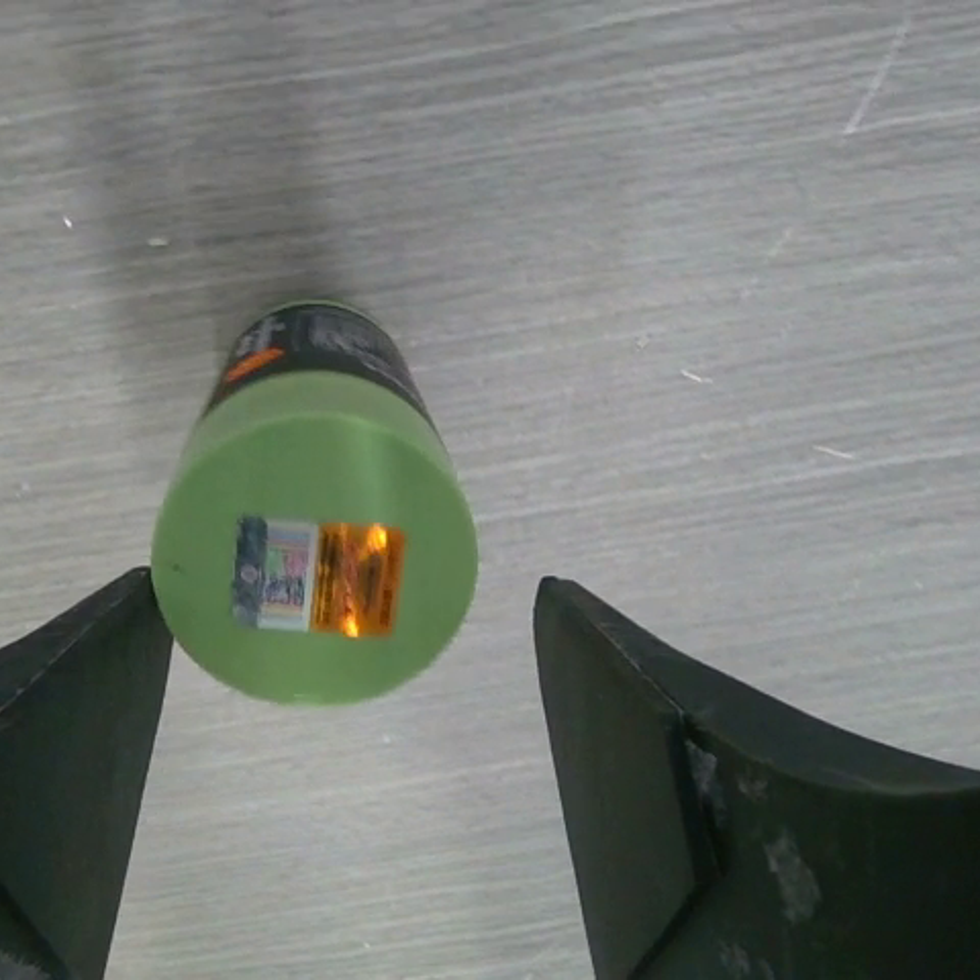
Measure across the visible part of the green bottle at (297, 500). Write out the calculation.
Actual size ~ 4.8 cm
Opposite edges: (187, 448), (474, 585)
Size in the image = sqrt((474 - 187)**2 + (585 - 448)**2) = 318 px
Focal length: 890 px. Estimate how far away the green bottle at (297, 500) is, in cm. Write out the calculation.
Distance from the camera = focal length * actual size / size in the image = 890 * 4.8 / 318 = 13.4 cm
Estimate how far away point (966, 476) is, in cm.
25.1
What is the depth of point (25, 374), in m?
0.226
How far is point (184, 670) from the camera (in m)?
0.260
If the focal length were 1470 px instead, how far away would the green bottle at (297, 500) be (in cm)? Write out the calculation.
Distance from the camera = focal length * actual size / size in the image = 1470 * 4.8 / 318 = 22.2 cm
